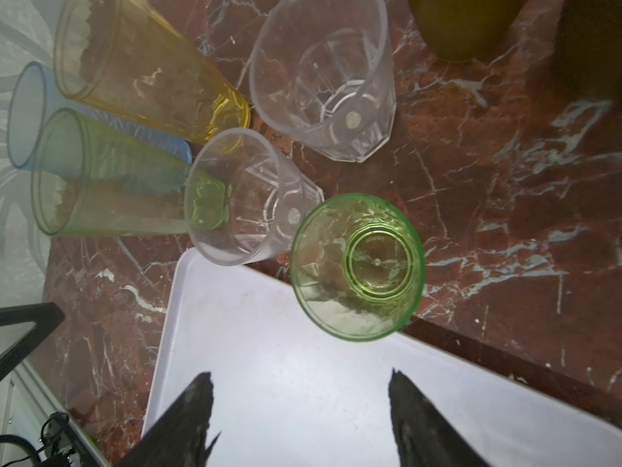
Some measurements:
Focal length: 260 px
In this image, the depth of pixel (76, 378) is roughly 41.2 centimeters.
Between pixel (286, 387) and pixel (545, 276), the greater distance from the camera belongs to pixel (286, 387).
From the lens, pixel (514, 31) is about 18.4 centimeters away.
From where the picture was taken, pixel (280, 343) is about 24.3 centimeters away.
